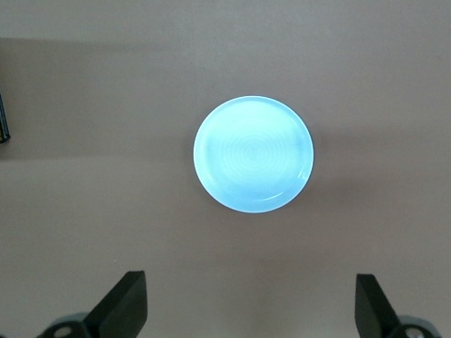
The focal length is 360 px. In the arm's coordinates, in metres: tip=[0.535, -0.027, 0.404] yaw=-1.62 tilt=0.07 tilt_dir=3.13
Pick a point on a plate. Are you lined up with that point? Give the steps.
Plate: at (254, 153)
Spot straight below the gripper: (267, 142)
Error right in the picture ≈ -0.022 m
Error up in the picture ≈ -0.017 m
Picture right, in the arm's axes = (cos(yaw), sin(yaw)) = (cos(-1.62), sin(-1.62)) = (-0.049, -0.999)
Picture up, in the arm's axes = (-sin(yaw), cos(yaw)) = (0.999, -0.049)
Move = error right × picture right + error up × picture up = -0.022 × (-0.049, -0.999) + (-0.017) × (0.999, -0.049) = (-0.016, 0.023) m
New position = tip + move = (0.535, -0.027) + (-0.016, 0.023) = (0.519, -0.004) m
Distance to move = √((-0.016)² + 0.023²) = 0.028 m
Lined up (within 0.02 m)? 0.028 ≥ 0.02, so no
